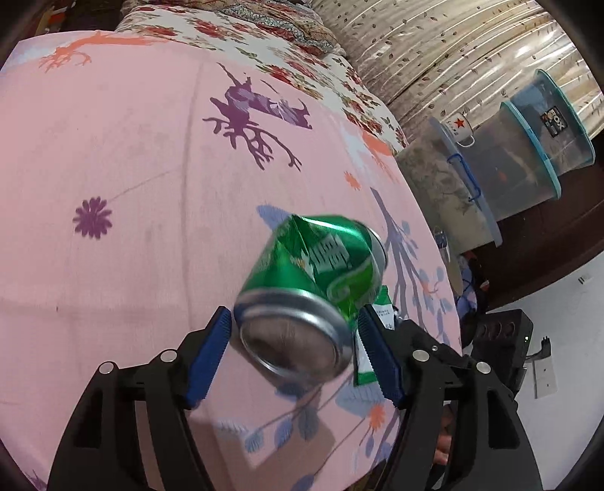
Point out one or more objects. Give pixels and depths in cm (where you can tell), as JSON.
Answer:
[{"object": "floral quilt", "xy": [264, 41]}, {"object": "pink bedsheet", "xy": [132, 170], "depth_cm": 11.8}, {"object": "crushed green soda can", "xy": [313, 287]}, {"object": "mug", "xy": [458, 128], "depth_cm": 52.3}]

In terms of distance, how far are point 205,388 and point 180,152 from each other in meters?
0.16

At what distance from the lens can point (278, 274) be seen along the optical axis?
4.50 inches

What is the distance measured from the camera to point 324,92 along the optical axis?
2.303 ft

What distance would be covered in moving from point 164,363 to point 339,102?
92.7 cm

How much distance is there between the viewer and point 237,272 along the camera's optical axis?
143 mm

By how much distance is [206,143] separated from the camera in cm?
16.9

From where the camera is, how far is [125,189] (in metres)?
0.11

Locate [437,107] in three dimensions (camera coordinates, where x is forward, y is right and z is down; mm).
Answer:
(992, 854, -883)

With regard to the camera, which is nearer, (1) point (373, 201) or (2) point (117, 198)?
(2) point (117, 198)

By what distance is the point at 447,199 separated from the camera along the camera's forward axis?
1.997ft

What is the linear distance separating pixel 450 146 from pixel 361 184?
1.568 feet

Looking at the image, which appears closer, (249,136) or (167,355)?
(167,355)

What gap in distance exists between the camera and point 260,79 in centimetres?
31.2

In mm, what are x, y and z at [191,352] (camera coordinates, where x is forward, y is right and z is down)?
(75, -39, 37)

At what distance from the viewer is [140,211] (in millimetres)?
115

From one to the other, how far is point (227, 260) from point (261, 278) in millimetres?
37

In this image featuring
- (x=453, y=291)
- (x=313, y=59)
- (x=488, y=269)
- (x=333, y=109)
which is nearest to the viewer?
(x=453, y=291)
